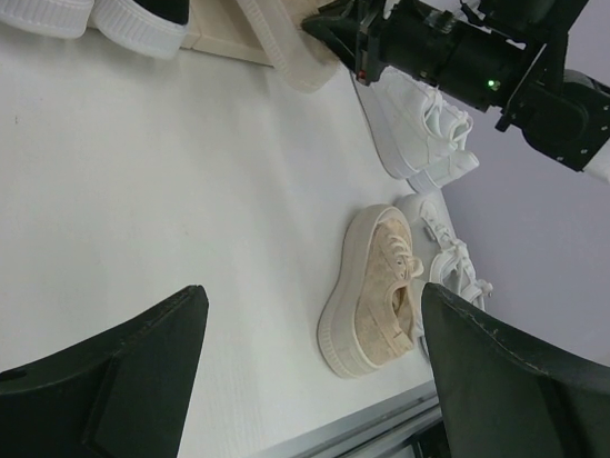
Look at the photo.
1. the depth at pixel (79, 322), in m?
0.297
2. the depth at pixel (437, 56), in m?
0.357
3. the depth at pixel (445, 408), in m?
0.121
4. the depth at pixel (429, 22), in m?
0.353
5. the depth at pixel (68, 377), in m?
0.073
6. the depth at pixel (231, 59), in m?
0.522
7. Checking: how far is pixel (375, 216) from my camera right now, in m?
0.563
